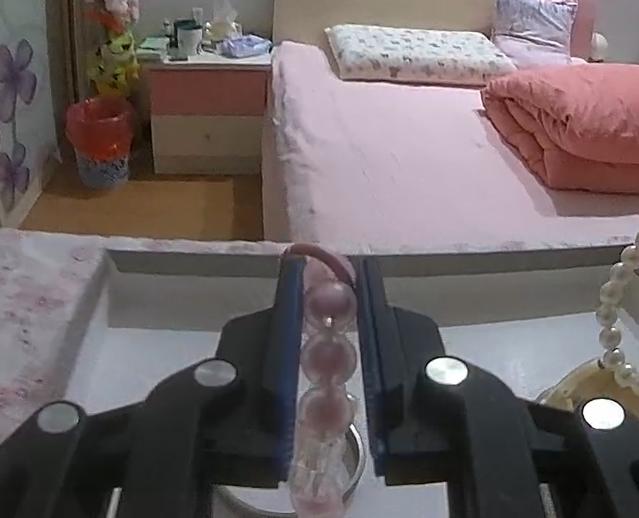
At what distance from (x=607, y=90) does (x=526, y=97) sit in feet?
0.73

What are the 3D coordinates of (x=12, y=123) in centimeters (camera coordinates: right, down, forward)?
(-103.7, -40.1, 145.7)

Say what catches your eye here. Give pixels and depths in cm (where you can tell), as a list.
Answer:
- pink bead bracelet (326, 394)
- folded coral quilt (625, 123): 100.4 cm
- silver ring (357, 474)
- bed (399, 148): 123.7 cm
- red bin (98, 140): 169.4 cm
- nightstand (211, 115): 180.4 cm

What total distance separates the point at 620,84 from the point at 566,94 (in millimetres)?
185

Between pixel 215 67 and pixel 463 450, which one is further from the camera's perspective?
pixel 215 67

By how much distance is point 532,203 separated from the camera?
1.07 meters

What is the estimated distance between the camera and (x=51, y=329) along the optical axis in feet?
0.84

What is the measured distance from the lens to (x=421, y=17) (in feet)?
6.30

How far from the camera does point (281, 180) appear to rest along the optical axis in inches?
47.05

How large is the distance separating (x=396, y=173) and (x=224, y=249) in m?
0.90

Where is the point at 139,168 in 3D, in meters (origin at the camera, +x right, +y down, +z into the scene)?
(-0.731, -0.346, 1.965)

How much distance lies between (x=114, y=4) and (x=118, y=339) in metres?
1.81

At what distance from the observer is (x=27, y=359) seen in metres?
0.23

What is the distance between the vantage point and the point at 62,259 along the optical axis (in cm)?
30.7

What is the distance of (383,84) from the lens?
5.360 feet

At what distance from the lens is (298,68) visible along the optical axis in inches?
66.80

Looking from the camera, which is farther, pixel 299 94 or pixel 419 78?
pixel 419 78
